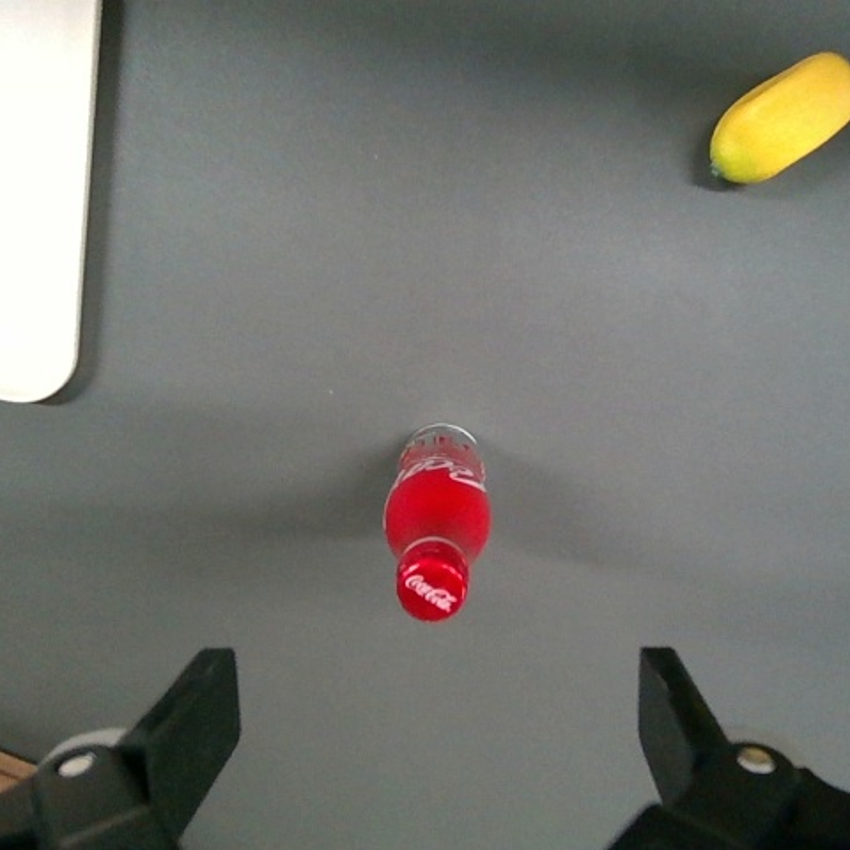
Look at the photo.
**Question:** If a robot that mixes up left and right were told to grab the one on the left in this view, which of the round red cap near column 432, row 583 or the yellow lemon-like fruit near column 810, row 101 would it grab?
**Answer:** The yellow lemon-like fruit

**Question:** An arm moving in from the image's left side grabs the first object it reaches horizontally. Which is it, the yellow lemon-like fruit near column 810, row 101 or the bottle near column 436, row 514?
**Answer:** The bottle

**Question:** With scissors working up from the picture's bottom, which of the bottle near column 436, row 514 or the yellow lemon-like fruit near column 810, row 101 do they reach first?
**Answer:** The bottle

